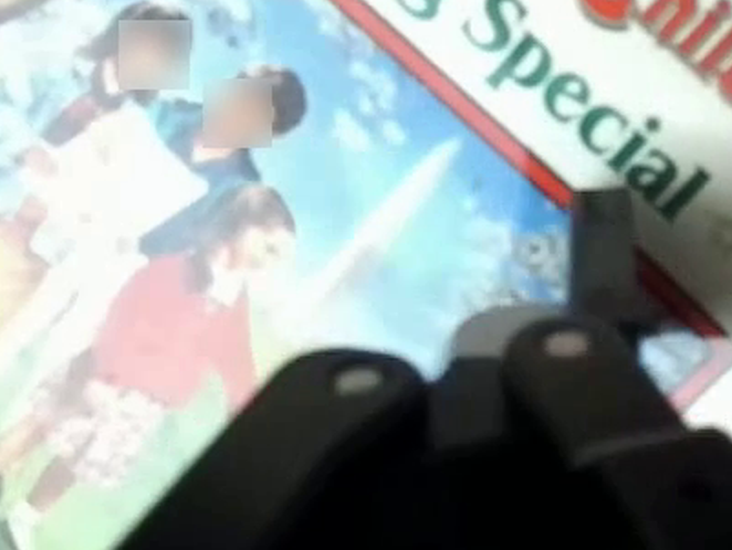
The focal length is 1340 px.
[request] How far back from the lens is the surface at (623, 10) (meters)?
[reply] Roughly 0.16 metres
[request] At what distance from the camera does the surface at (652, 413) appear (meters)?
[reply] Roughly 0.11 metres
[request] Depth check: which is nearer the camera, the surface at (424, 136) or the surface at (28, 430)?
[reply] The surface at (424, 136)
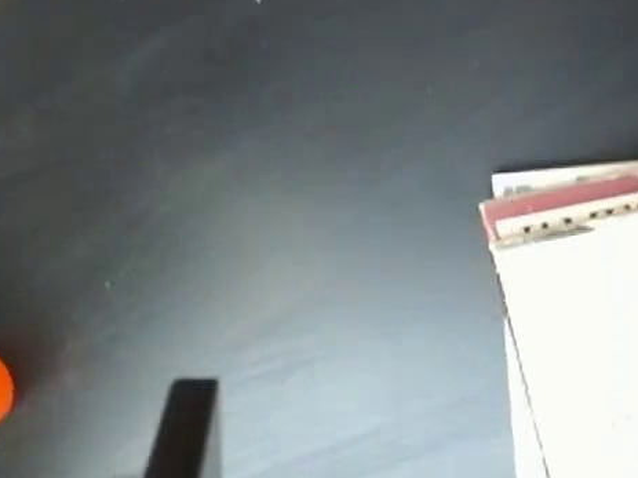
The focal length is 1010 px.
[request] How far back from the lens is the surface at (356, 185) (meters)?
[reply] Roughly 0.61 metres
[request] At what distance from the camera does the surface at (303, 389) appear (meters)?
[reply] Roughly 0.64 metres
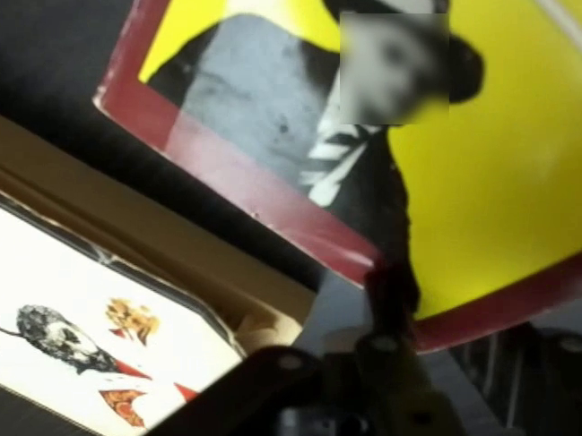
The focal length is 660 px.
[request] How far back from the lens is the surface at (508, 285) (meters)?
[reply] Roughly 0.14 metres
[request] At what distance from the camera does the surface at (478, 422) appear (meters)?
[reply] Roughly 0.14 metres
